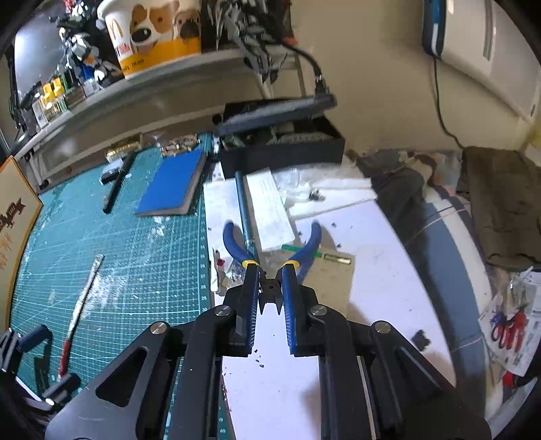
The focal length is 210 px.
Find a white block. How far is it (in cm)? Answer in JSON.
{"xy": [270, 210], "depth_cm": 20.6}
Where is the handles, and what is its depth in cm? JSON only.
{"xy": [233, 242], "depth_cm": 16.6}
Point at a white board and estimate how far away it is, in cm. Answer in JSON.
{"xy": [389, 270], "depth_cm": 16.1}
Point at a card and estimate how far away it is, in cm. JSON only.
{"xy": [334, 281], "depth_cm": 16.0}
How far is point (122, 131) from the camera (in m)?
0.338
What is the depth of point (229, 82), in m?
0.347
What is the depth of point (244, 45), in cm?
21.8
